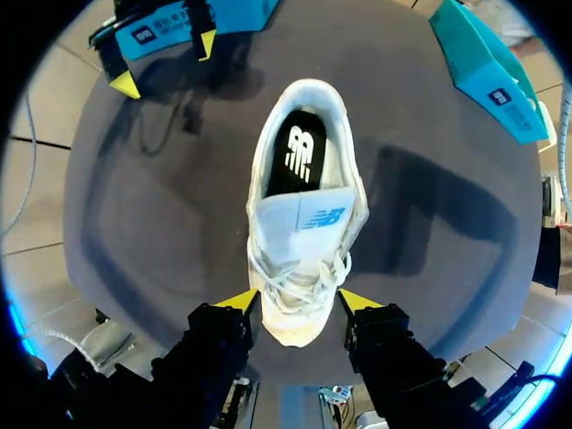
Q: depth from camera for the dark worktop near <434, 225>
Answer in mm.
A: The camera is 236mm from the dark worktop near <434, 225>.
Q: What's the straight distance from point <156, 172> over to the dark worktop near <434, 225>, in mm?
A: Estimated: 446mm.
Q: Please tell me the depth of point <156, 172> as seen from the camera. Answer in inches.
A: About 10.0in.
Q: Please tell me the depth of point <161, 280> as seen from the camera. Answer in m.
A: About 0.260m from the camera.
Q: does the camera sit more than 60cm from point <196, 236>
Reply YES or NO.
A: NO
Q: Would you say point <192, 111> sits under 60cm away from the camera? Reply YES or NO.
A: YES
